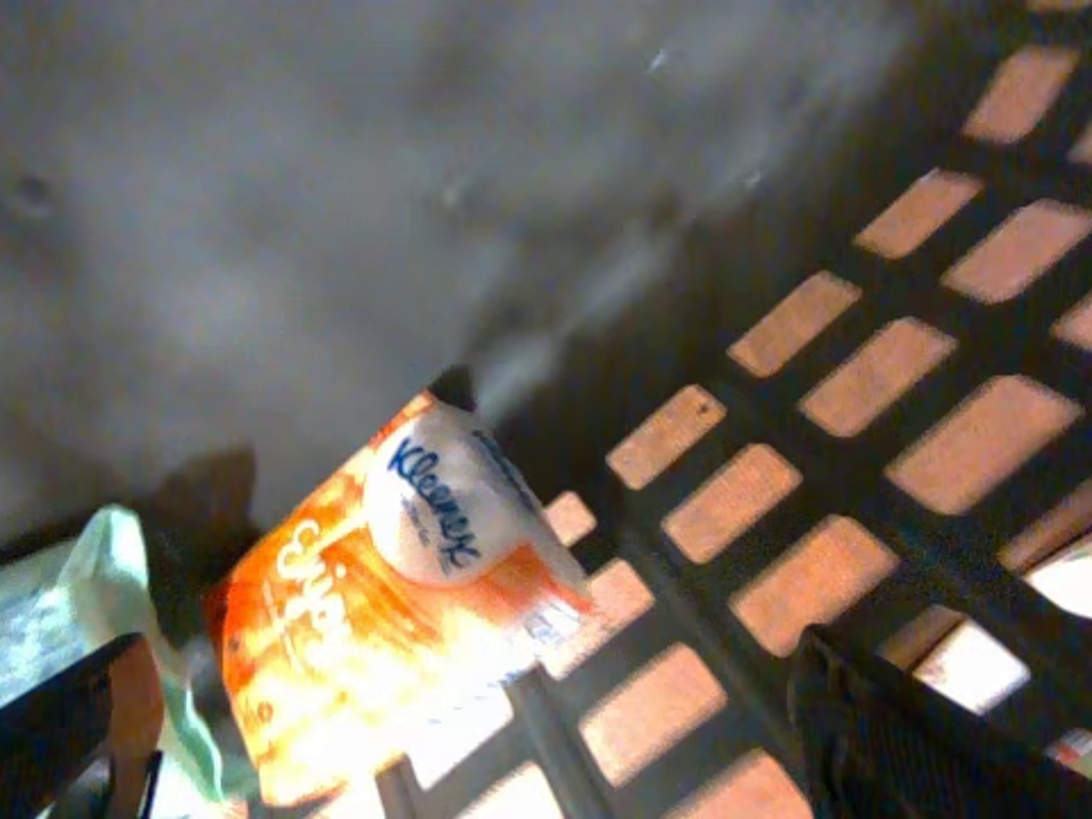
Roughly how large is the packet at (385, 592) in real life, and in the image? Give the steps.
True size ≈ 7.5 cm
Opposite edges: (233, 699), (529, 492)
Size in pixels = √((529 - 233)² + (699 - 492)²) = 361 px
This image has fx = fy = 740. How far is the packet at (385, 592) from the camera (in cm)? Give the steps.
Distance from the camera = focal length × true size / size in pixels = 740 × 7.5 / 361 = 15.4 cm
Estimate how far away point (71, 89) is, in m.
0.122
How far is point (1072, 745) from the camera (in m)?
0.099
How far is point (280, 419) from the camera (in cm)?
16.0
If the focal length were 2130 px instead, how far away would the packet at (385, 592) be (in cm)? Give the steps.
Distance from the camera = focal length × true size / size in pixels = 2130 × 7.5 / 361 = 44.3 cm
